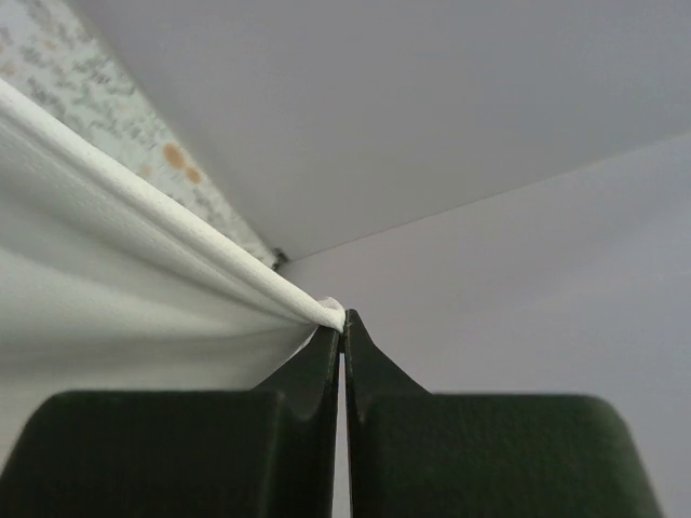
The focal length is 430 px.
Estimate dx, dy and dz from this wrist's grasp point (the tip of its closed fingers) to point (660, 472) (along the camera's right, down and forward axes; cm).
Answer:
(23.8, 13.8, 16.7)

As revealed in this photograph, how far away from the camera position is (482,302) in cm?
52.1

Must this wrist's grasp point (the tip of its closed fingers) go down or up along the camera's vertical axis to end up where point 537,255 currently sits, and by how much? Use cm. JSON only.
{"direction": "up", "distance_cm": 3.0}

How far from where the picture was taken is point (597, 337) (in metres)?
0.415

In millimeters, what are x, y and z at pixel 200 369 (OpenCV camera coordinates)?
(-51, 37, 147)

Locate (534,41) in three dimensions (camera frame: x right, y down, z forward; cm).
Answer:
(23.1, -27.1, 51.2)

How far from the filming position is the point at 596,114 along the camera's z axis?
553 mm

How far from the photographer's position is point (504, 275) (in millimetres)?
534

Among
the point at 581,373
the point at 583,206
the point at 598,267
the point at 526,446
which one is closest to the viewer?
the point at 526,446

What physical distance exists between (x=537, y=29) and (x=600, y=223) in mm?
247

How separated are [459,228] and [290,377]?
594mm

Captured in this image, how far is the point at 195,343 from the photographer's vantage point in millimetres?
144

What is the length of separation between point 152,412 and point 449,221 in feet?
2.181

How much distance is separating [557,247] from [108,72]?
635mm

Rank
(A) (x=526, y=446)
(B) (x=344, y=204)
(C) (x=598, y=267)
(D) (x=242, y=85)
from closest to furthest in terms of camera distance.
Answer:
(A) (x=526, y=446)
(C) (x=598, y=267)
(D) (x=242, y=85)
(B) (x=344, y=204)

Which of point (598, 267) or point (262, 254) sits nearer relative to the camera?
point (598, 267)

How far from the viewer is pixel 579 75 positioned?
0.527 m

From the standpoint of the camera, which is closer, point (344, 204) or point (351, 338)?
point (351, 338)

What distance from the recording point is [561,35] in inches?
19.79

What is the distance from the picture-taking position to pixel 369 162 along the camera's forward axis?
2.170ft

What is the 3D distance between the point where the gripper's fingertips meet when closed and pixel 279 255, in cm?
69.6

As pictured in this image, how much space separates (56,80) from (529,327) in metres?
0.621

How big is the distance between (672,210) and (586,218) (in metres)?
0.086

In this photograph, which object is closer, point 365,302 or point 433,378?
point 433,378

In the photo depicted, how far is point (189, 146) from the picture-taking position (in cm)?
67.6

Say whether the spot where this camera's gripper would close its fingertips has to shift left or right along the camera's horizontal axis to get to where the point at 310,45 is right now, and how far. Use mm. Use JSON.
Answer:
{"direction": "left", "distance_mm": 46}

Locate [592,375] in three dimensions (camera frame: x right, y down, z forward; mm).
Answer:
(230, 104, 392)
